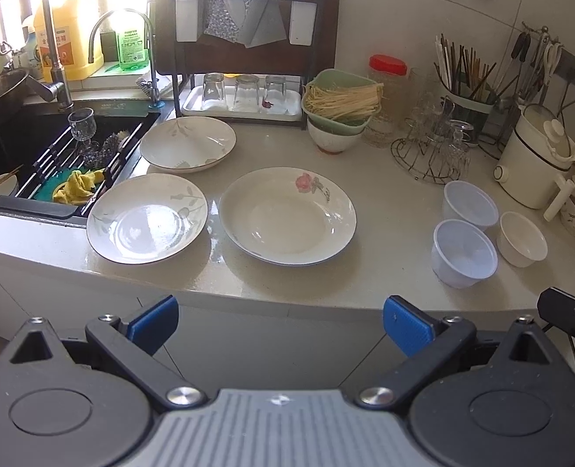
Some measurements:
pale stone desk (x, y): (387, 228)
farther from camera (the point at (161, 387) vs the point at (75, 460)): the point at (161, 387)
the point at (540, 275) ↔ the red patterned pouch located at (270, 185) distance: red patterned pouch not found
